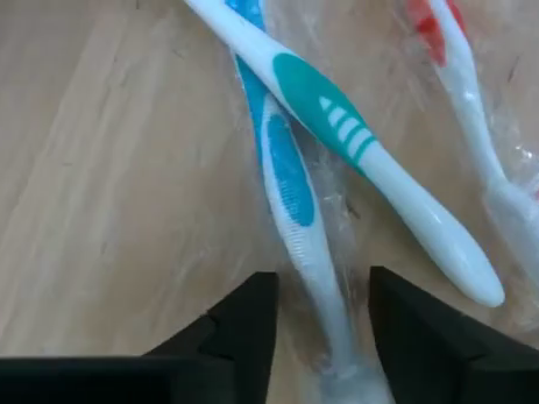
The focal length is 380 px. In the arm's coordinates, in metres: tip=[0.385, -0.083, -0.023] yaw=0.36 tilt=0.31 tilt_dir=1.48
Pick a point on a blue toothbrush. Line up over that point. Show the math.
Blue toothbrush: at (288, 199)
Where the gripper would land: (319, 279)
Offset right in the picture: about -0.013 m
Offset up in the picture: about 0.024 m
Picture right, in the arm's axes = (cos(yaw), sin(yaw)) = (cos(0.36), sin(0.36)) = (0.936, 0.352)
Picture up, in the arm's axes = (-sin(yaw), cos(yaw)) = (-0.352, 0.936)
Move = offset right * picture right + offset up * picture up = -0.013 * (0.936, 0.352) + 0.024 * (-0.352, 0.936) = (-0.021, 0.018) m
Goal = tip + move = (0.385, -0.083) + (-0.021, 0.018) = (0.364, -0.065) m
Distance to move = sqrt((-0.021)^2 + 0.018^2) = 0.028 m
Lined up before the move (within 0.02 m)? 0.028 >= 0.02, so no
